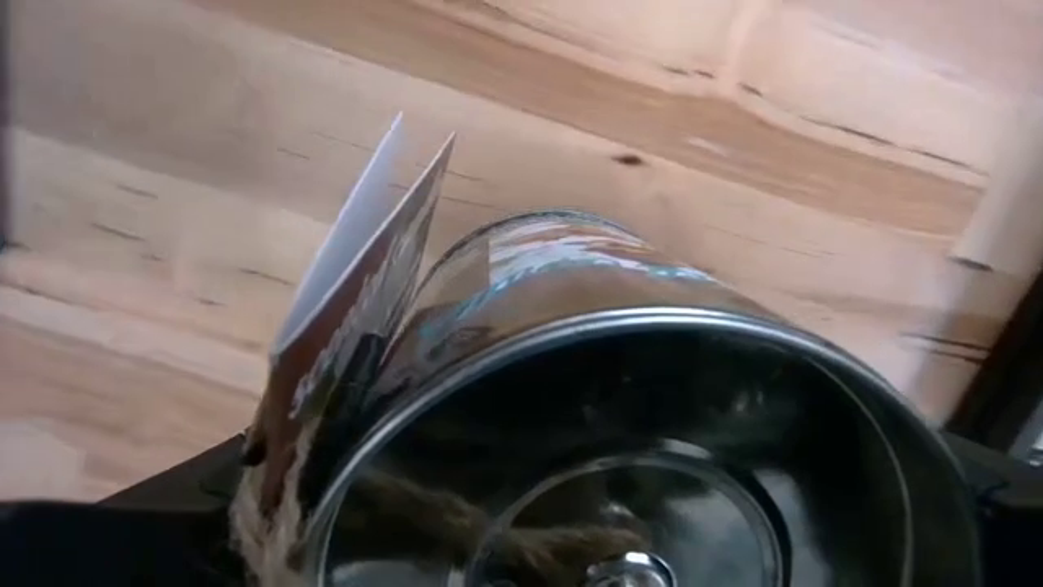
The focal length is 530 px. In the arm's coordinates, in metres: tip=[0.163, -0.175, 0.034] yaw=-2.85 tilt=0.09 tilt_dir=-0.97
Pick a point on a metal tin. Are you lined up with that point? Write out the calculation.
Metal tin: pixel (654, 426)
Going straight down, the gripper lands at: (582, 383)
Gap right in the image ≈ 0.010 m
Gap up in the image ≈ 0.003 m
Image right, in the arm's axes = (cos(yaw), sin(yaw)) = (cos(-2.85), sin(-2.85)) = (-0.958, -0.287)
Image up, in the arm's axes = (-sin(yaw), cos(yaw)) = (0.287, -0.958)
Move = gap right * image right + gap up * image up = 0.010 * (-0.958, -0.287) + 0.003 * (0.287, -0.958) = (-0.009, -0.006) m
Goal = tip + move = (0.163, -0.175) + (-0.009, -0.006) = (0.154, -0.181) m
Length of the move = sqrt((-0.009)^2 + (-0.006)^2) = 0.011 m
Lined up (within 0.02 m)? 0.011 < 0.02, so yes
